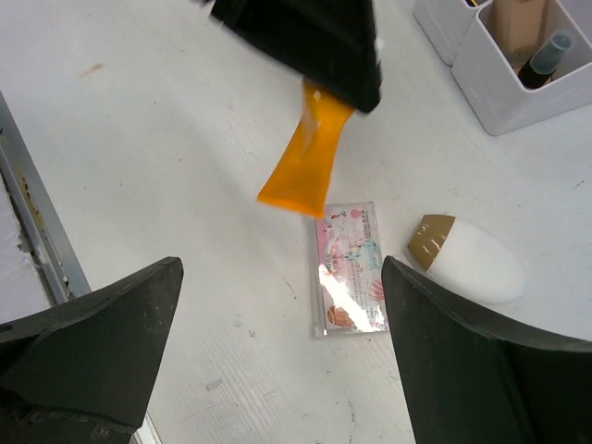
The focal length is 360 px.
Roughly how far is pixel (392, 426) from pixel (461, 212) in the actual scene?
=> roughly 19.5 cm
Can you tell how far pixel (125, 252) is from the camera?
=> Somewhere near 34.6 cm.
Find the distance between pixel (392, 426) and the camera.
=> Depth: 28.3 cm.
